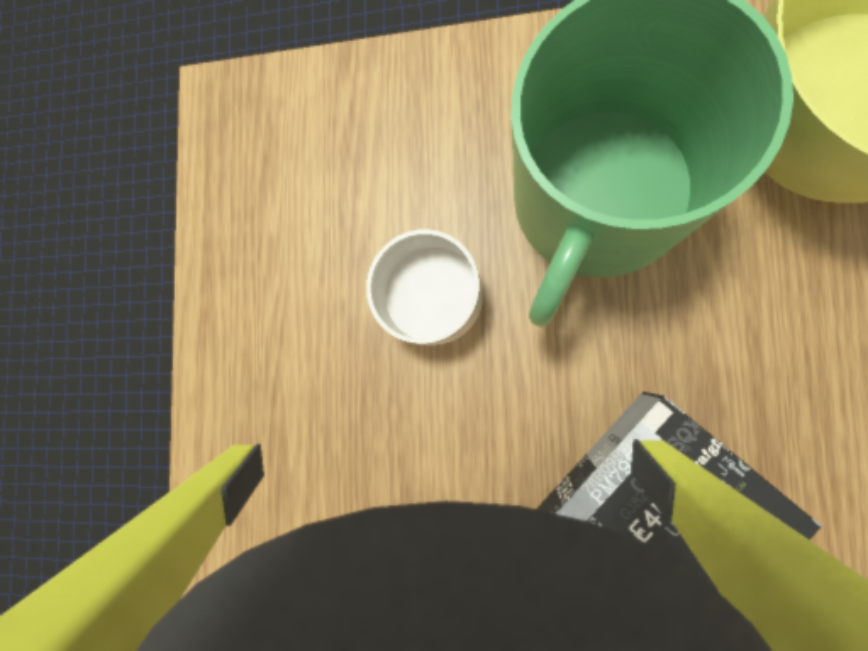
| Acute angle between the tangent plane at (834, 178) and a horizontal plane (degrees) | 78 deg |
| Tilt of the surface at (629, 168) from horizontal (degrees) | 0 deg |
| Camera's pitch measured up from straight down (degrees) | 11 deg |
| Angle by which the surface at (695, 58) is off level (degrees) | 90 deg |
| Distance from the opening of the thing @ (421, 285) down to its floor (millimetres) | 25 millimetres |
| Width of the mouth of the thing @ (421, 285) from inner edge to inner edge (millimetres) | 51 millimetres |
